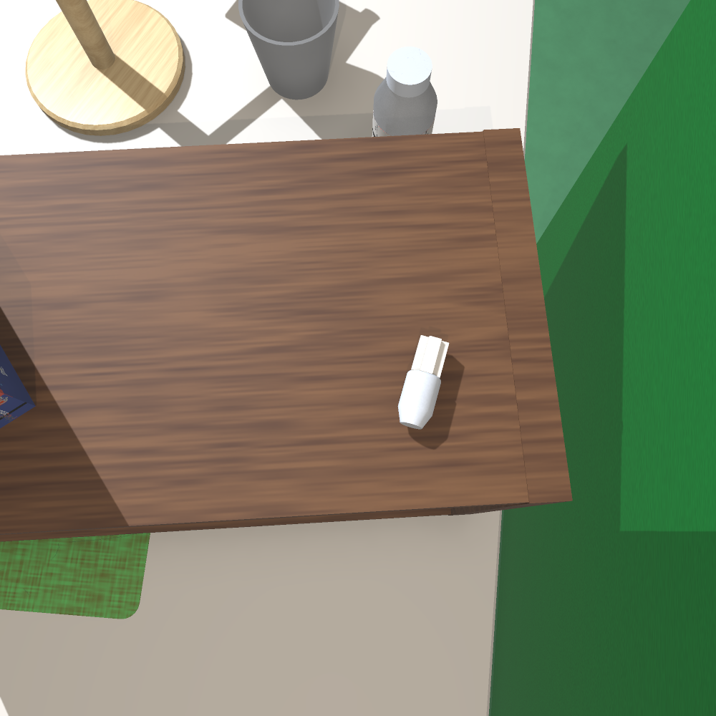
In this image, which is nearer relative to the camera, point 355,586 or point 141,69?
point 355,586

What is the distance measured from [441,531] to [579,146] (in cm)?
125.0

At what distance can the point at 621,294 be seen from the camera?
0.771m

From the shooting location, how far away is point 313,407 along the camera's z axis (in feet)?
0.844

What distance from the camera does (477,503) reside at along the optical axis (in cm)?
24.8

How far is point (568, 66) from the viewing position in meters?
1.518

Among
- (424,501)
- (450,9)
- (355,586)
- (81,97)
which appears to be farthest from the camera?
(450,9)

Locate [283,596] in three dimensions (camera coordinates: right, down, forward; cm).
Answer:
(-5.2, 16.8, 45.3)

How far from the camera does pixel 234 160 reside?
0.286 m

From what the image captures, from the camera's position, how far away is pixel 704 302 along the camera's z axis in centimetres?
56.8

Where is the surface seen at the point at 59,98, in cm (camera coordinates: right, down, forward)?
(-25.2, -21.9, 54.1)

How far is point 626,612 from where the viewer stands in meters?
0.650

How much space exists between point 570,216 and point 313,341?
0.878m

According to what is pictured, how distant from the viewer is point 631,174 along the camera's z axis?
0.786 m

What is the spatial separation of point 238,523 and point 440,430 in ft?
0.796

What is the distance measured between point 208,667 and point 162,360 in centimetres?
27.8

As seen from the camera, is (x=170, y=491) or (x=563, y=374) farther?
(x=563, y=374)

